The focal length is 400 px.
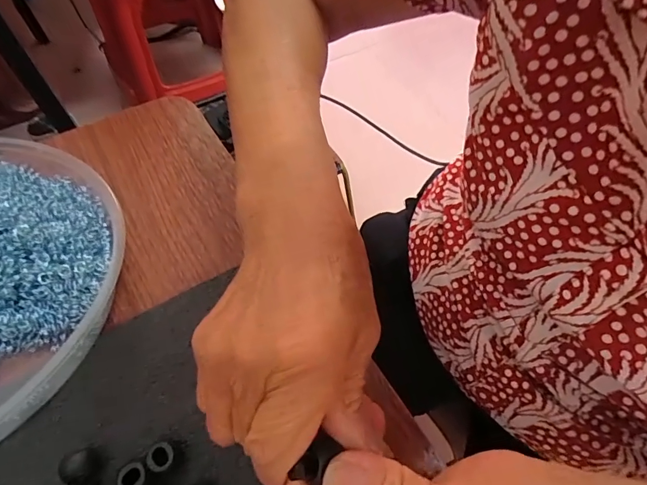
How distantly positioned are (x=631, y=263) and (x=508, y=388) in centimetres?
13.3

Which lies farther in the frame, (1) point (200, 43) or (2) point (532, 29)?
(1) point (200, 43)

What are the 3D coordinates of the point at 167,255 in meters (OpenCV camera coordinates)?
(-0.113, 0.010, 0.295)

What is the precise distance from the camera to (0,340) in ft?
0.796

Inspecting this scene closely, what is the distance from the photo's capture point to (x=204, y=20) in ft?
3.837

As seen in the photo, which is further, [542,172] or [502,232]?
[502,232]

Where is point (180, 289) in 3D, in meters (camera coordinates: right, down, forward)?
(-0.100, 0.033, 0.282)

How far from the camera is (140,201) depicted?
0.318 meters

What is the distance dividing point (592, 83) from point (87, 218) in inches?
11.82

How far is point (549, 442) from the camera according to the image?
0.287 metres

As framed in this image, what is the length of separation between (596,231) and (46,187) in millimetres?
339

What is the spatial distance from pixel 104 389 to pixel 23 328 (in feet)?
0.209

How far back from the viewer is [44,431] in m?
0.223

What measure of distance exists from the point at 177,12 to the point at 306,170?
123.9 centimetres

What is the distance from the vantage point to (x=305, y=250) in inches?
6.49

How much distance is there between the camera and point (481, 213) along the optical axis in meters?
0.259

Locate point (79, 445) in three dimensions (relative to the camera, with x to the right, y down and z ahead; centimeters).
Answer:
(-13.4, 11.1, 22.1)

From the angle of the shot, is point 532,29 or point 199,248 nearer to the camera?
point 532,29

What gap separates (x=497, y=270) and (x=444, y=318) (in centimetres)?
6.4

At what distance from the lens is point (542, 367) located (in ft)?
0.840

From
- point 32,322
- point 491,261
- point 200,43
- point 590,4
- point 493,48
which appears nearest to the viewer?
point 590,4

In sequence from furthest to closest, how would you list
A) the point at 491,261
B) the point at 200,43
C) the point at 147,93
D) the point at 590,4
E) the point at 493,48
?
1. the point at 200,43
2. the point at 147,93
3. the point at 491,261
4. the point at 493,48
5. the point at 590,4

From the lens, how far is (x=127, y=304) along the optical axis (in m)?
0.277
